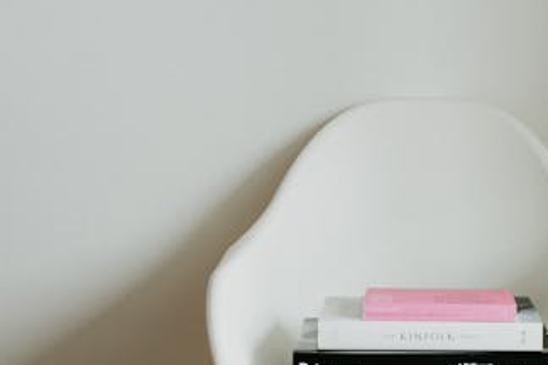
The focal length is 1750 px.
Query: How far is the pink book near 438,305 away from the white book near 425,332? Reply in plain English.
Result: approx 0.05 m
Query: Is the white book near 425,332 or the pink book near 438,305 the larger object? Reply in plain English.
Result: Larger one: the white book.
